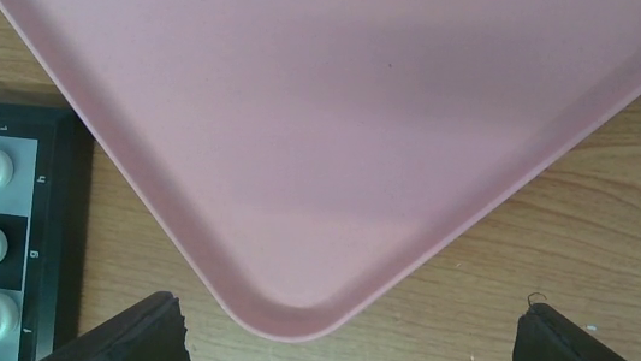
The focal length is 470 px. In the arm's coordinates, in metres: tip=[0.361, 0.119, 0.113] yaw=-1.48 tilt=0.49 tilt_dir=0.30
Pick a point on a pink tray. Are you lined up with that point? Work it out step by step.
Pink tray: at (321, 64)
Where the gripper would land: (380, 247)
Offset right in the image ≈ -0.025 m
Offset up in the image ≈ 0.077 m
Image right, in the arm's axes = (cos(yaw), sin(yaw)) = (cos(-1.48), sin(-1.48)) = (0.091, -0.996)
Image up, in the arm's axes = (-sin(yaw), cos(yaw)) = (0.996, 0.091)
Move = offset right × image right + offset up × image up = -0.025 × (0.091, -0.996) + 0.077 × (0.996, 0.091) = (0.074, 0.032) m
New position = tip + move = (0.361, 0.119) + (0.074, 0.032) = (0.435, 0.151) m
Distance to move = √(0.074² + 0.032²) = 0.081 m
Lined up (within 0.02 m)? 0.081 ≥ 0.02, so no
